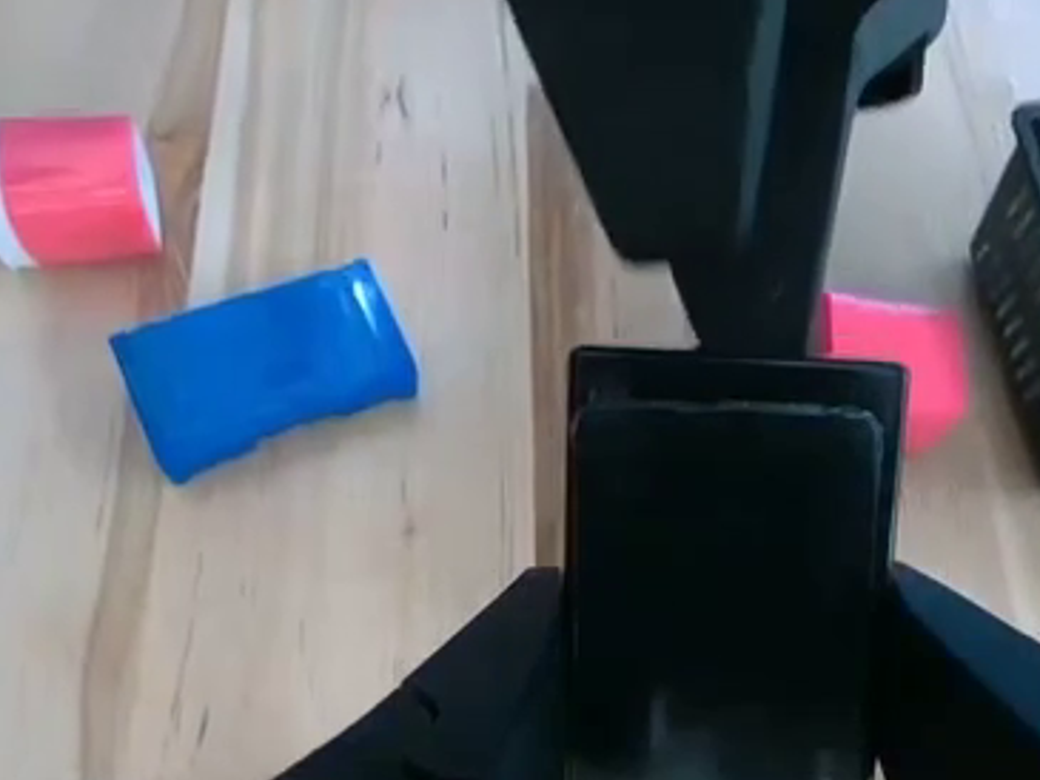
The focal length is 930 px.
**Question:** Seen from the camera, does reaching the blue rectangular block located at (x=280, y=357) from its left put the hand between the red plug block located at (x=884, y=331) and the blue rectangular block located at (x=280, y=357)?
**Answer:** No

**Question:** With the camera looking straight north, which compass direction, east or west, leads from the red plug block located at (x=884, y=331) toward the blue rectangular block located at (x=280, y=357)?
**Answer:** West

